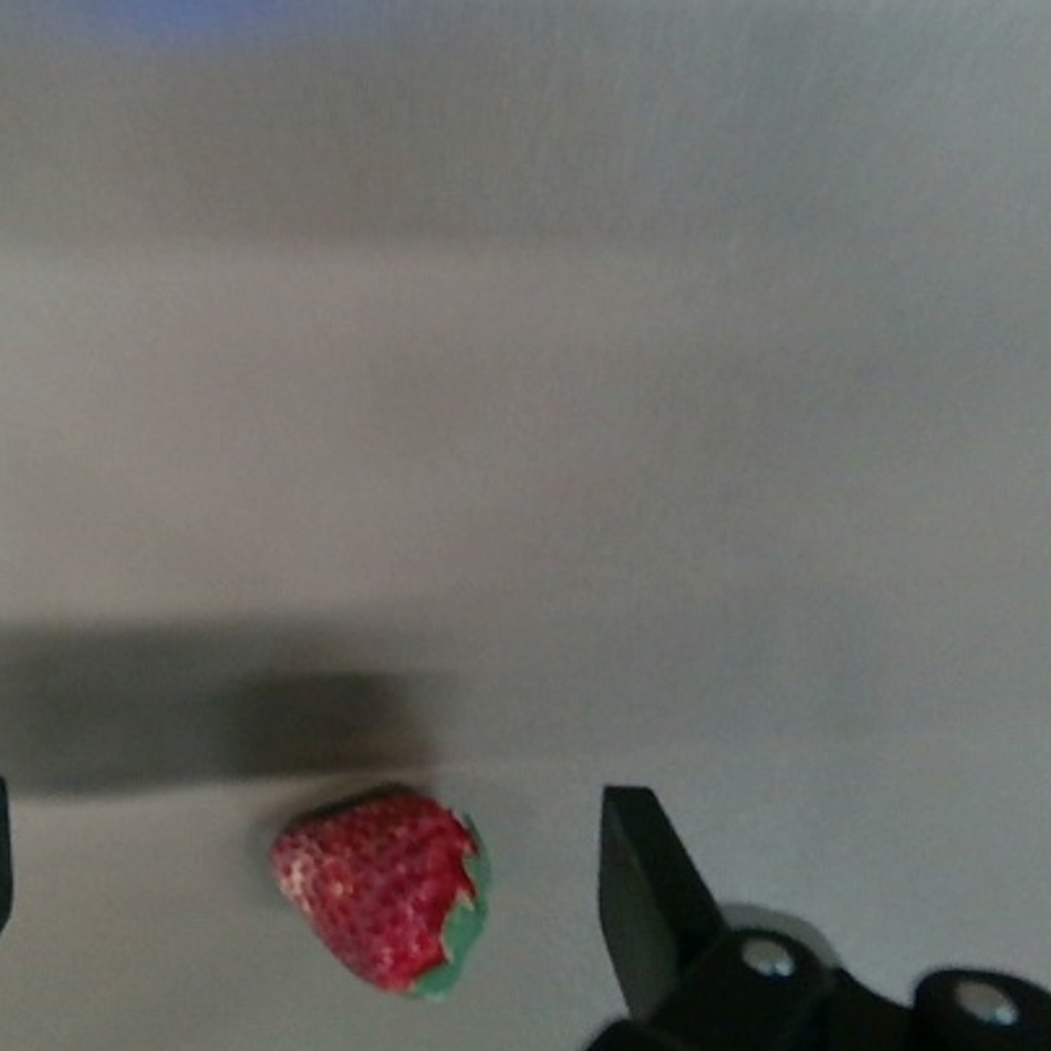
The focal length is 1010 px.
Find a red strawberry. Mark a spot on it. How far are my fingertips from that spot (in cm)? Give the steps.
Where the fingertips would meet: at (314, 803), depth ≈ 16.4 cm
Red strawberry: at (382, 868), depth ≈ 16.5 cm
Forward = object depth − fingertip depth = 16.5 − 16.4 = 0.1 cm
Right of the fingertips ≈ 1.1 cm
Down from the fingertips ≈ 1.1 cm
Total distance = √(forward² + right² + down²) = √(0.1² + 1.1² + 1.1²) = 1.6 cm
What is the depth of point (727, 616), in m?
0.177
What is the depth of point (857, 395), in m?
0.162
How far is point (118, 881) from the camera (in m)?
0.179
